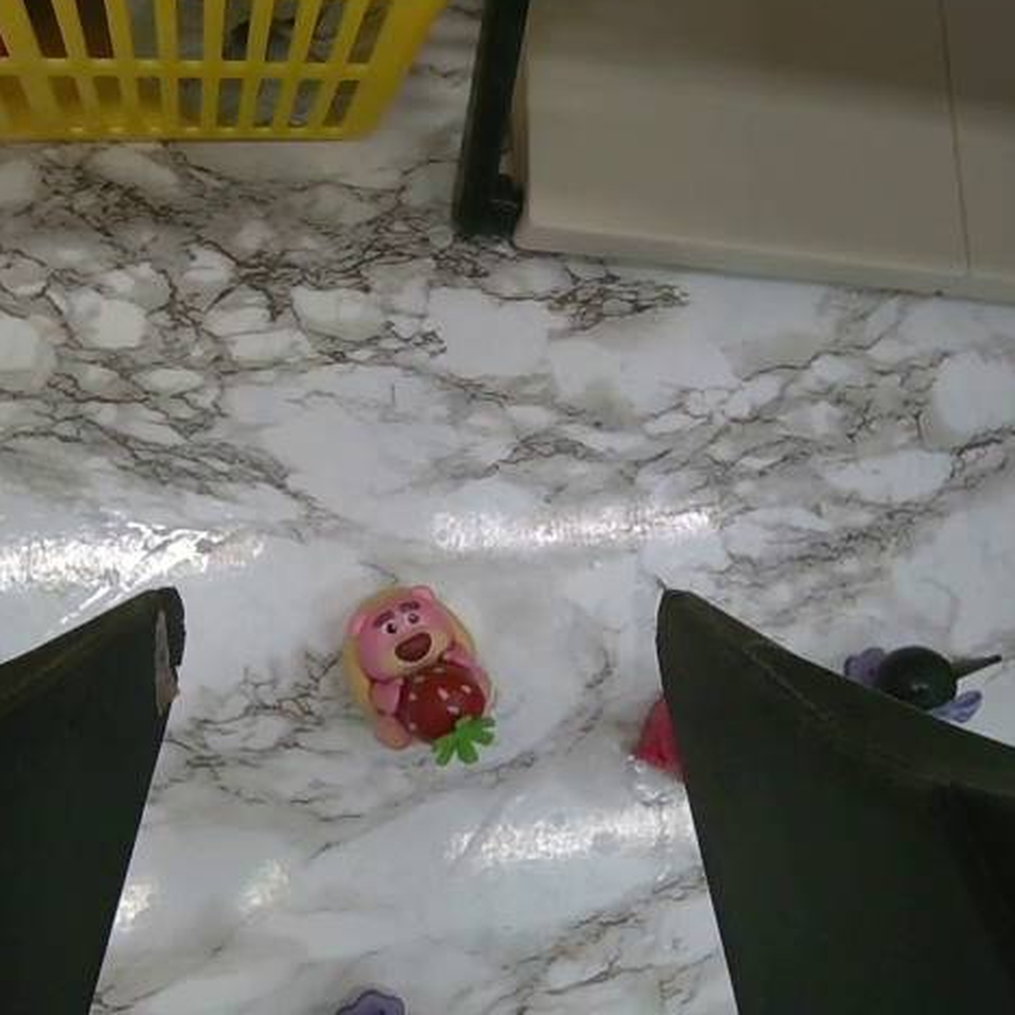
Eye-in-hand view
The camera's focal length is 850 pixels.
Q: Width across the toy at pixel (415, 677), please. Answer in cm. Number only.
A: 4.8
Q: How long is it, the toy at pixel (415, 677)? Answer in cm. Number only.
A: 6.8
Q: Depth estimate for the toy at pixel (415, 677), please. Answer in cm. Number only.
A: 31.1
